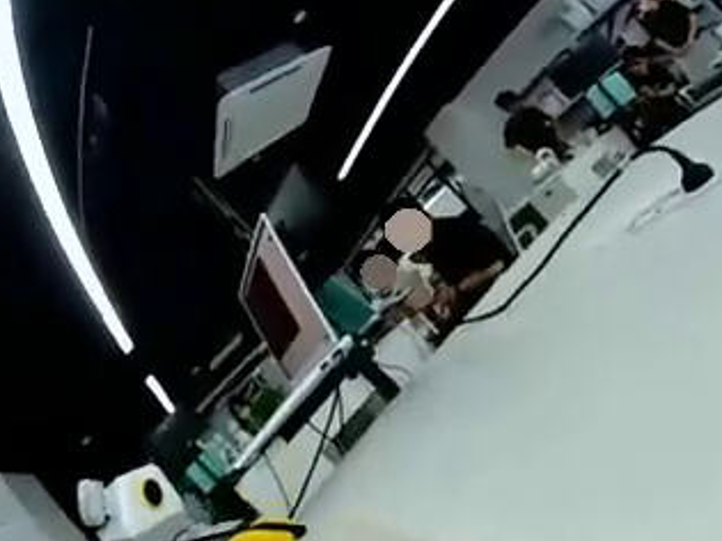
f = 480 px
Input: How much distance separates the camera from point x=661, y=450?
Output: 146 mm
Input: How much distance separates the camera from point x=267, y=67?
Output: 3062 mm
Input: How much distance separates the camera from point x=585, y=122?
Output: 3982 mm
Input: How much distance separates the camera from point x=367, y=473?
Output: 490 mm
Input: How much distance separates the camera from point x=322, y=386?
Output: 708 mm
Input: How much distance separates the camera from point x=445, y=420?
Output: 422 mm
